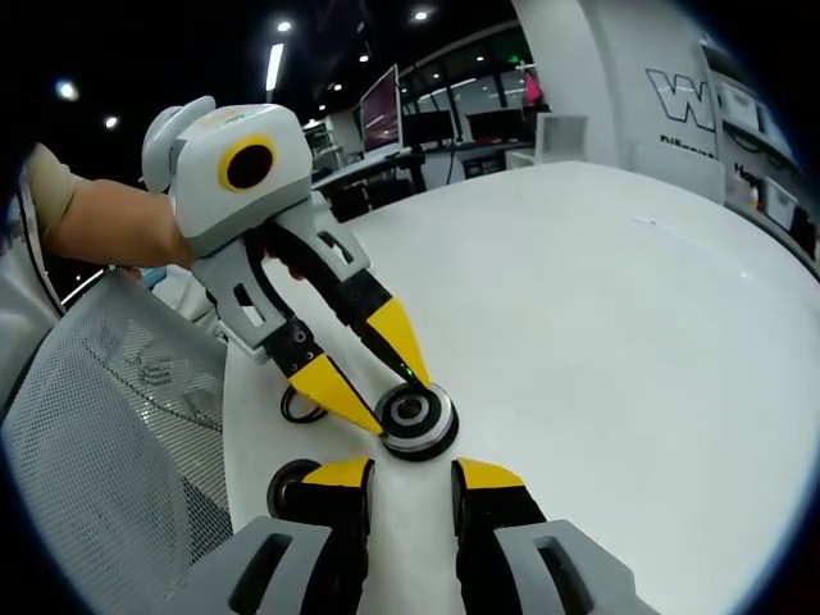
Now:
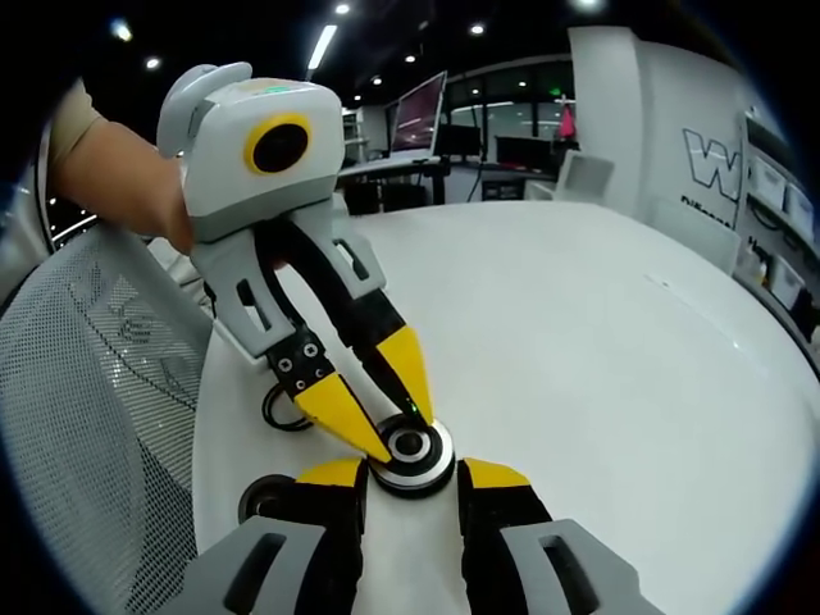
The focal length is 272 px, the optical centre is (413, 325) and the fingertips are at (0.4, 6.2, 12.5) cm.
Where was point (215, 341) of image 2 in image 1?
[230, 354]
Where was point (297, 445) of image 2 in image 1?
[315, 434]
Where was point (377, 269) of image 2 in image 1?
[360, 252]
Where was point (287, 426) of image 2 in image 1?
[304, 418]
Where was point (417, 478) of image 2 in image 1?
[419, 439]
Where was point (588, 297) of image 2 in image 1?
[575, 249]
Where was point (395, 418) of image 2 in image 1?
[398, 387]
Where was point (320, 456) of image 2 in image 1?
[336, 442]
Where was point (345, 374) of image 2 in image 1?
[337, 353]
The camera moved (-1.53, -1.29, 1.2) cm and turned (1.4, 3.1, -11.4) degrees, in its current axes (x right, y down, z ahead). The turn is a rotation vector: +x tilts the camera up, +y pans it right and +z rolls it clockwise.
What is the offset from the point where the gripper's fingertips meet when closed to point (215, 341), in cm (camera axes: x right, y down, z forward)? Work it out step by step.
In image 1: (230, 354)
Lens distortion: too large to triangulate
Estimated depth ≈ 21.6 cm
Right of the camera ≈ -19.4 cm
Down from the camera ≈ 1.6 cm
From the fingertips = (right, down, depth) - fingertips = (-19.4, 1.6, 21.6) - (0.4, 6.2, 12.5) = (-19.8, -4.6, 9.1) cm
Is that point where the fingertips would close? no
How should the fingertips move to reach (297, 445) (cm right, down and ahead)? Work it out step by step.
In image 1: (315, 434)
Lens distortion: too large to triangulate
Estimated depth ≈ 13.8 cm
Right of the camera ≈ -6.8 cm
Down from the camera ≈ 7.0 cm
From the fingertips = (right, down, depth) - fingertips = (-6.8, 7.0, 13.8) - (0.4, 6.2, 12.5) = (-7.2, 0.8, 1.3) cm
Is that point where the fingertips would close? no
